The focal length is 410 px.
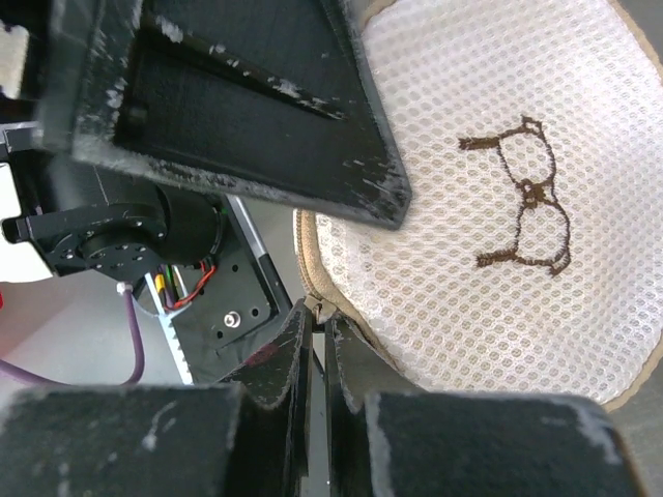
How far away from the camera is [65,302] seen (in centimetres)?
43.5

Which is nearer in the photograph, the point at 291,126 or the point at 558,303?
the point at 291,126

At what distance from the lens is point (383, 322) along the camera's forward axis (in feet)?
0.388

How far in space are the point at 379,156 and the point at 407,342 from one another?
5.4 cm

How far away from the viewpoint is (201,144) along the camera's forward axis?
82 mm

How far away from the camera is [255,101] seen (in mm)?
86

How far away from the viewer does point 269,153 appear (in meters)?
0.091

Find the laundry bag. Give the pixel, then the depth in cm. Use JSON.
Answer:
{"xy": [466, 258], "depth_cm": 12.4}

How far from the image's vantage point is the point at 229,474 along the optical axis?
0.030 metres

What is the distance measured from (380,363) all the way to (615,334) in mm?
96

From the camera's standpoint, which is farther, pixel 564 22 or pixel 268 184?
pixel 564 22

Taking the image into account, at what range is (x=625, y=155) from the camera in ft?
0.457

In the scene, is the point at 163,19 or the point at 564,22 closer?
the point at 163,19

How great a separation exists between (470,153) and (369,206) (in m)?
0.044

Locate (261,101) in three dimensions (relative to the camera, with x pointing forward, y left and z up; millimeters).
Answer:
(87, 15, 32)

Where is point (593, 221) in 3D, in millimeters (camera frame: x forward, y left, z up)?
(134, -87, 10)

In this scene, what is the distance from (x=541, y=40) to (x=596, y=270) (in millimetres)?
80

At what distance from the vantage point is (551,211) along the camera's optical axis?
0.426 ft
